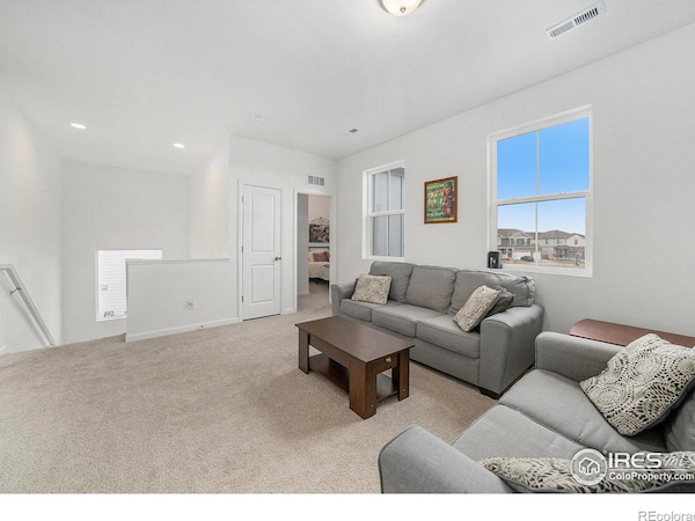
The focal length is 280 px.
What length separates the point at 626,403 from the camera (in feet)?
3.97

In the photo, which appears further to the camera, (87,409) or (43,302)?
(43,302)

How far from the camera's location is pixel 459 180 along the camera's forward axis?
135 inches

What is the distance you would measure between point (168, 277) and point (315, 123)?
2789mm

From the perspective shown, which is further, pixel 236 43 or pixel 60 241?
pixel 60 241

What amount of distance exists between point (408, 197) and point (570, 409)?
3.16 m

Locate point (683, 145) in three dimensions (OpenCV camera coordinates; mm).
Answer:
(2446, -838, 2101)

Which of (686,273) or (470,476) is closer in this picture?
(470,476)

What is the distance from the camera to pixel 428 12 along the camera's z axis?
6.20ft

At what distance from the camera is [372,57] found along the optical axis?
7.71ft

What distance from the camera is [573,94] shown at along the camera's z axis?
257cm

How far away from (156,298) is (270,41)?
10.4ft

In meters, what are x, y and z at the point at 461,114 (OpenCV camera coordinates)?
(1.36, -1.75, 3.38)

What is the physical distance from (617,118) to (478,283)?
1733 mm

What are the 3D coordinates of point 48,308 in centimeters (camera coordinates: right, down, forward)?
(-462, 74, 423)

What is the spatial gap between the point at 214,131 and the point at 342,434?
4.07m

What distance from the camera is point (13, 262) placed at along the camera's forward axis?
3.08 m

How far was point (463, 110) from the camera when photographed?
3.32m

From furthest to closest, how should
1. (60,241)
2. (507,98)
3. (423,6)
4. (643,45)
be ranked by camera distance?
(60,241) > (507,98) > (643,45) > (423,6)

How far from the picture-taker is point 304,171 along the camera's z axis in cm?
486

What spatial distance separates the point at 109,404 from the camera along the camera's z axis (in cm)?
202

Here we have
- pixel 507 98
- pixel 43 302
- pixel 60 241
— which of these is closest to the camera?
pixel 507 98

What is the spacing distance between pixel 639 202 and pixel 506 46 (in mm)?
1619
